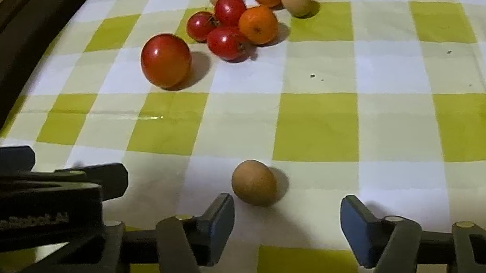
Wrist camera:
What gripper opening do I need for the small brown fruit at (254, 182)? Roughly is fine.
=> 1 inch
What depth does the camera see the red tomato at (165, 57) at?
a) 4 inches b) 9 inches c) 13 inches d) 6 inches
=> b)
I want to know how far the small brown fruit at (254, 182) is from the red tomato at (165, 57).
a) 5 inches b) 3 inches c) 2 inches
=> a)
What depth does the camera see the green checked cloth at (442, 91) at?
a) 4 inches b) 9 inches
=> b)
